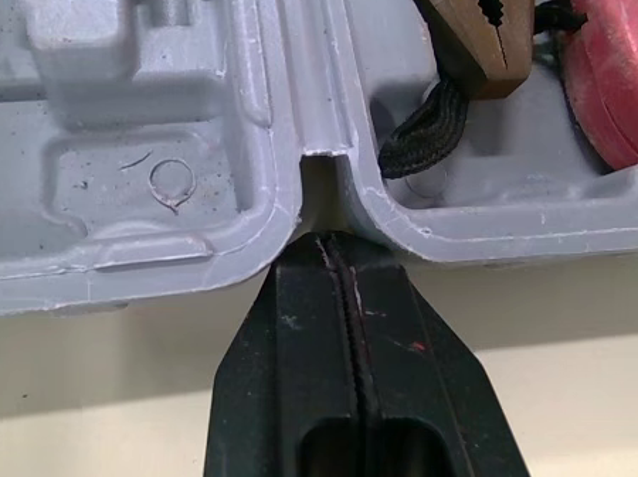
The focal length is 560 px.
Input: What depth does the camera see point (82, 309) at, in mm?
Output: 75mm
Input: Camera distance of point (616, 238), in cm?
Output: 9.2cm
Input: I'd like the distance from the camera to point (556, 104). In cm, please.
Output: 11.9cm
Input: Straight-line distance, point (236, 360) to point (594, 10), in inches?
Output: 3.7in
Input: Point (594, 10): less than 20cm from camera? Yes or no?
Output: Yes
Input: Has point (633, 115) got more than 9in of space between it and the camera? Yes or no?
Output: No
